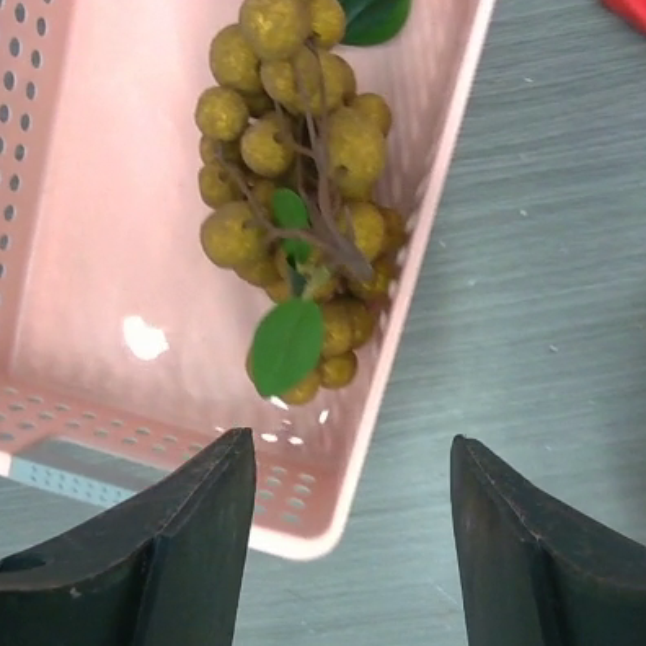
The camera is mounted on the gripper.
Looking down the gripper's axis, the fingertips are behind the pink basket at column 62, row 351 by 146 mm.
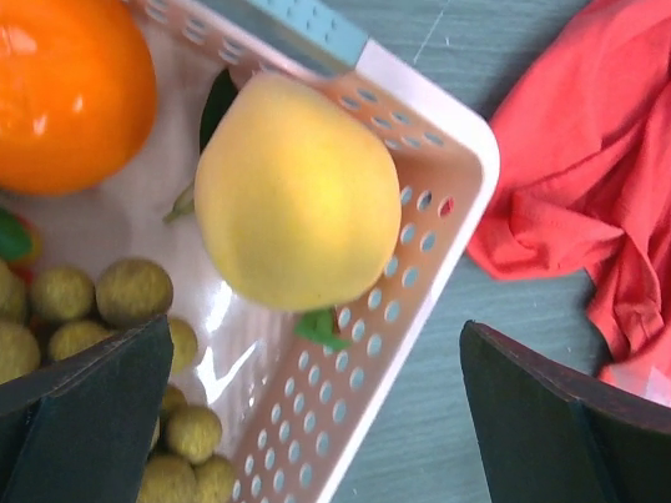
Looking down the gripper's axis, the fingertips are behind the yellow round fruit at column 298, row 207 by 32 mm.
